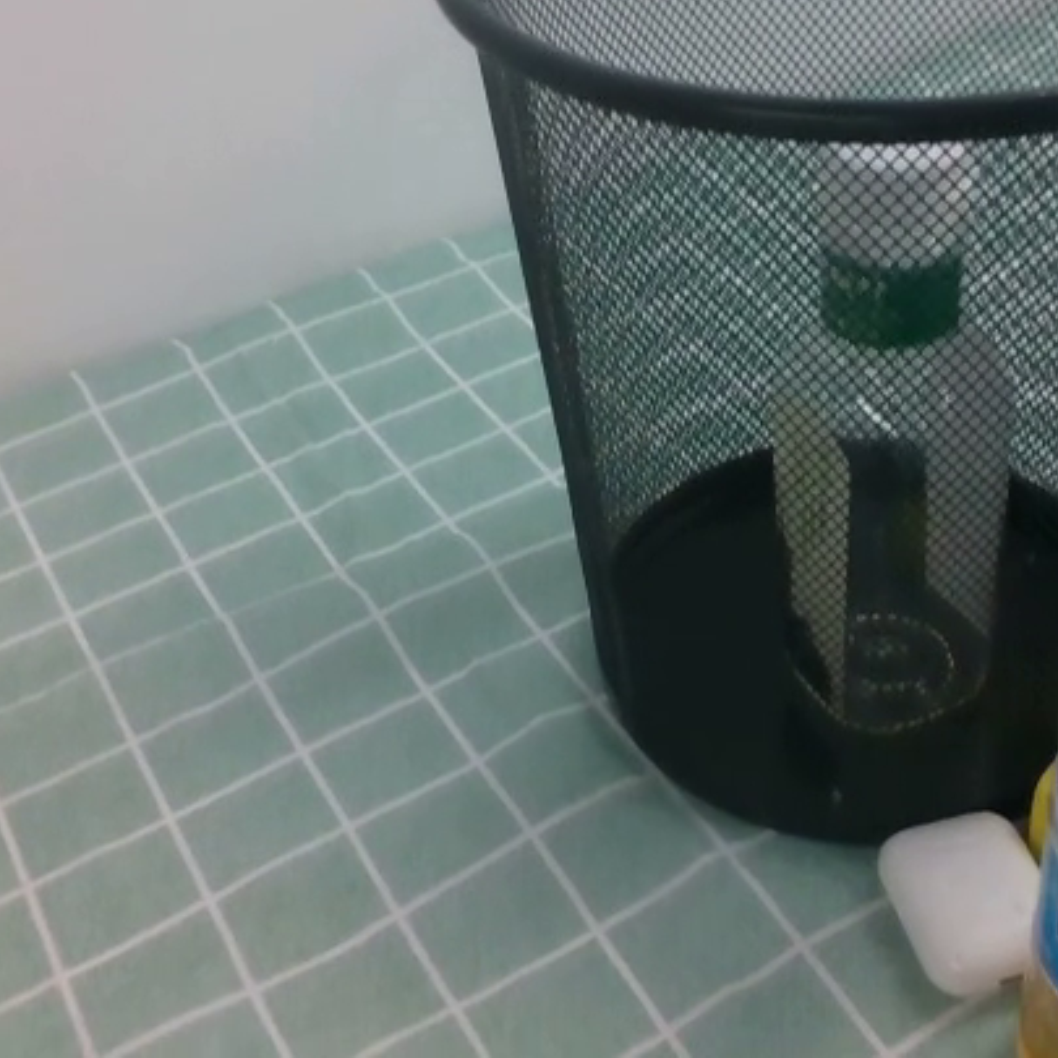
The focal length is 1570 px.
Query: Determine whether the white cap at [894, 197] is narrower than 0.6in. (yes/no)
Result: No.
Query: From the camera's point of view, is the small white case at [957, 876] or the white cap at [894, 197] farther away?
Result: small white case
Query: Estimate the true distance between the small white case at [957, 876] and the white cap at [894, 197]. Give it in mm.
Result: 213
